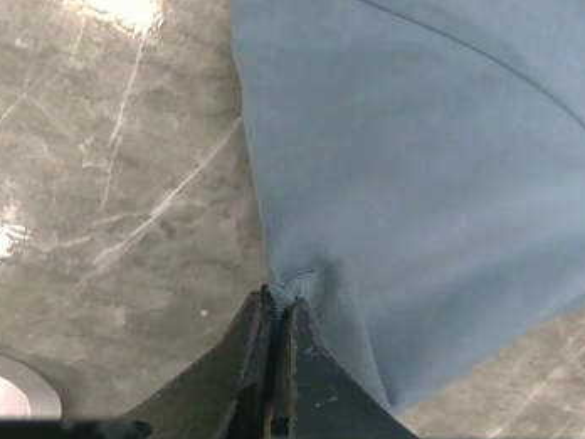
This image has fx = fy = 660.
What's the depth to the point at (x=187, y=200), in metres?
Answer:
0.270 metres, roughly.
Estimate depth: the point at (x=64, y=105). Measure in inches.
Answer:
Estimated at 9.9 inches.
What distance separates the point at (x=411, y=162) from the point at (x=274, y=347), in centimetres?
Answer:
roughly 17.1 centimetres
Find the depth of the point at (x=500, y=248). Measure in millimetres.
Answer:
That's 284 millimetres.
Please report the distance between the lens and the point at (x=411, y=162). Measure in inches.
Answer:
Somewhere near 10.7 inches.
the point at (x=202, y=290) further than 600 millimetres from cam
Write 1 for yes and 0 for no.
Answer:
0
